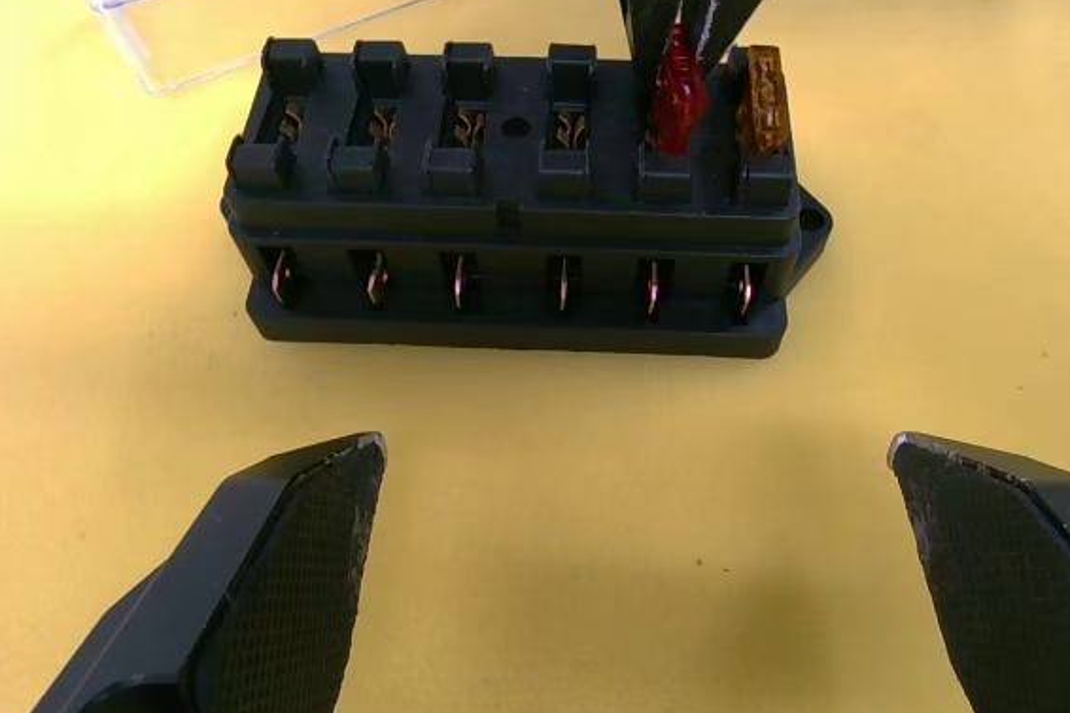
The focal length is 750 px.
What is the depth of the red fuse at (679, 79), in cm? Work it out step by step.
Actual size ≈ 1.8 cm
Opposite edges: (679, 23), (679, 154)
Size in the image = 154 - 23 = 131 px
Distance from the camera = focal length · actual size / size in the image = 750 · 1.8 / 131 = 10.3 cm
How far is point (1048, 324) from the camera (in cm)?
12.5
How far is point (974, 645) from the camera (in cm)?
8.1
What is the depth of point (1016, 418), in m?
0.117
